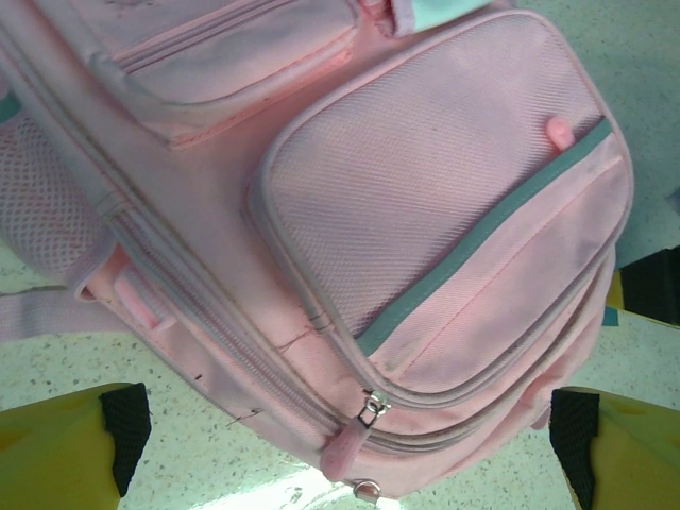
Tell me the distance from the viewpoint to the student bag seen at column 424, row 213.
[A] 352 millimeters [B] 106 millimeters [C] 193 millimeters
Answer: [C]
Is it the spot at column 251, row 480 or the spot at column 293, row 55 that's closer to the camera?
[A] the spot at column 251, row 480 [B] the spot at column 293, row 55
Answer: [B]
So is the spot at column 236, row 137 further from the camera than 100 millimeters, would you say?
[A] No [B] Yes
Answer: [B]
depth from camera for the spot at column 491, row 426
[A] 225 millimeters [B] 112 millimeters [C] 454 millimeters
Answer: [A]
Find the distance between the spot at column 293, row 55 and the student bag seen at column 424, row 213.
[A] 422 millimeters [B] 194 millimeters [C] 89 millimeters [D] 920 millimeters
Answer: [C]
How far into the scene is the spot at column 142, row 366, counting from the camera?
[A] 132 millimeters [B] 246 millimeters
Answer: [B]
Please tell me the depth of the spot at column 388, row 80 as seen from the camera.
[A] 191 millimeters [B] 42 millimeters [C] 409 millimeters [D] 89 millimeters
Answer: [A]
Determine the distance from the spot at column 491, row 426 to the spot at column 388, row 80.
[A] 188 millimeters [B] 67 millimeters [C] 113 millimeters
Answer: [A]
